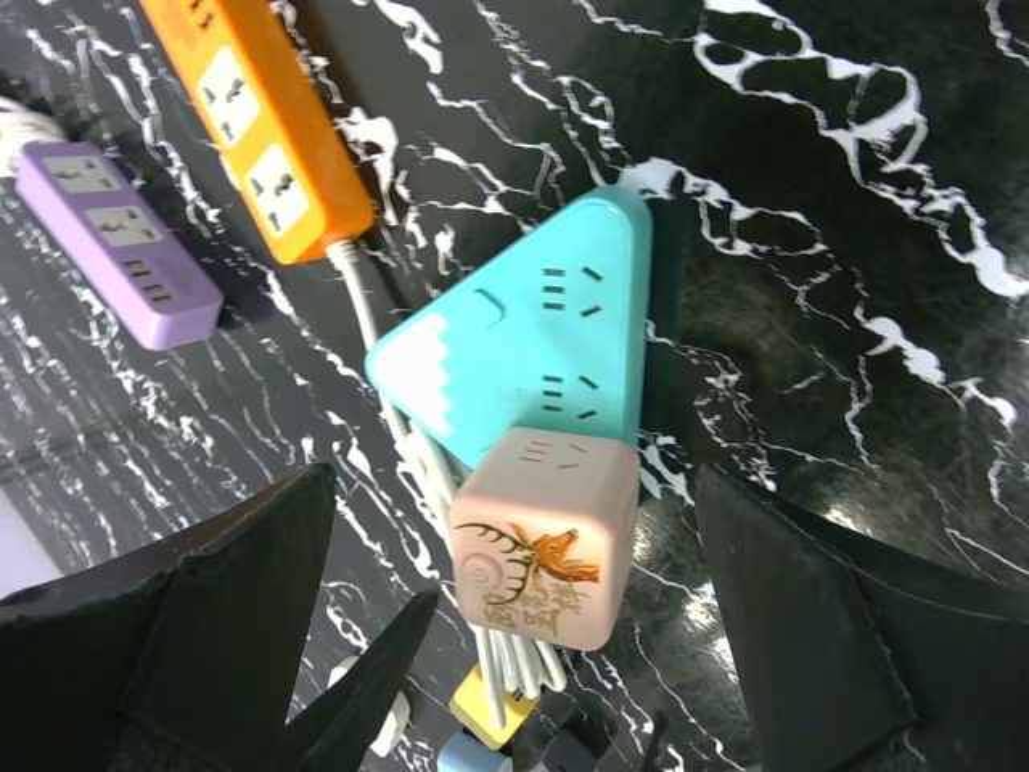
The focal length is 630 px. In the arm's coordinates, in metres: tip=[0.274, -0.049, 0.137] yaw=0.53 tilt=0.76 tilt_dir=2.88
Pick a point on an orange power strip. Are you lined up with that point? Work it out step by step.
Orange power strip: at (258, 121)
Going straight down, the gripper lands at: (694, 347)
Error right in the image ≈ -0.203 m
Error up in the image ≈ 0.088 m
Image right, in the arm's axes = (cos(yaw), sin(yaw)) = (cos(0.53), sin(0.53)) = (0.863, 0.506)
Image up, in the arm's axes = (-sin(yaw), cos(yaw)) = (-0.506, 0.863)
Move = error right × image right + error up × image up = -0.203 × (0.863, 0.506) + 0.088 × (-0.506, 0.863) = (-0.220, -0.027) m
New position = tip + move = (0.274, -0.049) + (-0.220, -0.027) = (0.054, -0.076) m
Length of the move = √((-0.220)² + (-0.027)²) = 0.222 m
Lined up (within 0.02 m)? 0.222 ≥ 0.02, so no
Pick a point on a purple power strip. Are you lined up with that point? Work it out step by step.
Purple power strip: at (113, 240)
Going straight down, the gripper lands at: (694, 347)
Error right in the image ≈ -0.358 m
Error up in the image ≈ 0.026 m
Image right, in the arm's axes = (cos(yaw), sin(yaw)) = (cos(0.53), sin(0.53)) = (0.863, 0.506)
Image up, in the arm's axes = (-sin(yaw), cos(yaw)) = (-0.506, 0.863)
Move = error right × image right + error up × image up = -0.358 × (0.863, 0.506) + 0.026 × (-0.506, 0.863) = (-0.322, -0.159) m
New position = tip + move = (0.274, -0.049) + (-0.322, -0.159) = (-0.048, -0.208) m
Length of the move = √((-0.322)² + (-0.159)²) = 0.359 m
Lined up (within 0.02 m)? 0.359 ≥ 0.02, so no
